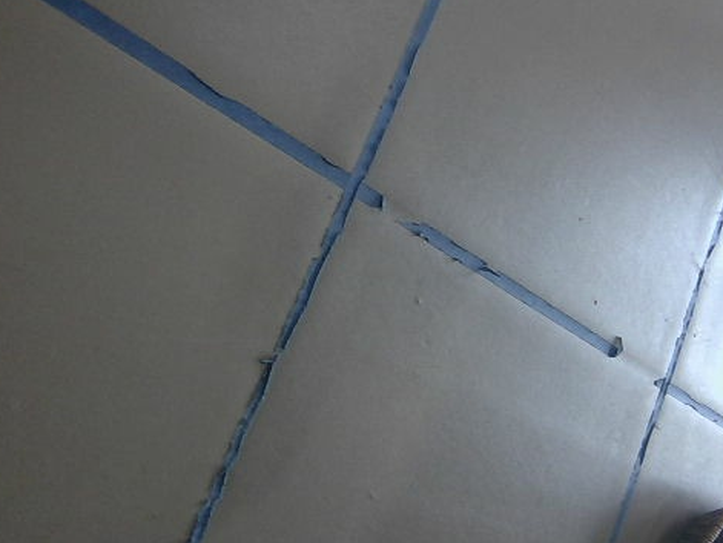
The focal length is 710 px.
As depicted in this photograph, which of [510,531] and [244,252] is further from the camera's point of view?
[510,531]

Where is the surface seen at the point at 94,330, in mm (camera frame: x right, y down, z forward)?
(-123, 27, 337)

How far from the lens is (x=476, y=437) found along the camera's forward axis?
0.498m

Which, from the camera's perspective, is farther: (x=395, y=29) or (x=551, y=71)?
(x=551, y=71)

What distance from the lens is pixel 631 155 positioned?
22.39 inches

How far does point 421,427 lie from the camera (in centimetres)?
46.5

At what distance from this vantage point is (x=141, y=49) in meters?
0.335

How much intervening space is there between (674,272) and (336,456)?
37.0cm

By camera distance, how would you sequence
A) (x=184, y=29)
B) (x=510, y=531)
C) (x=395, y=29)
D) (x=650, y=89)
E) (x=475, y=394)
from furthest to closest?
(x=650, y=89), (x=510, y=531), (x=475, y=394), (x=395, y=29), (x=184, y=29)

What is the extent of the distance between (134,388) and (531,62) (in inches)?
13.13

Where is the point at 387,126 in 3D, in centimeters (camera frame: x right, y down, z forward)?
(1.6, -8.6, 42.2)

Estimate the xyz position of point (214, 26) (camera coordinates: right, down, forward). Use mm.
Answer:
(-73, -121, 354)

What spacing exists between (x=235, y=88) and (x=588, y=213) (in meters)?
0.303

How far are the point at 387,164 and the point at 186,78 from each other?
130 millimetres

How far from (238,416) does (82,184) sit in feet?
0.473

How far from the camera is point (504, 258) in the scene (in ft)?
1.619

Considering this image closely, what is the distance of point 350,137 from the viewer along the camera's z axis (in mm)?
408

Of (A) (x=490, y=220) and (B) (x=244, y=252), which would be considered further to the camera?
(A) (x=490, y=220)

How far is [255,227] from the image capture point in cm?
37.9

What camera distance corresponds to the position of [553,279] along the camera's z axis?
1.730 feet

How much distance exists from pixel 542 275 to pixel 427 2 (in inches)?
8.32

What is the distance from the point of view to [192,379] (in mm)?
369

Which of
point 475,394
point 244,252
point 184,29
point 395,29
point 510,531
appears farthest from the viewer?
point 510,531
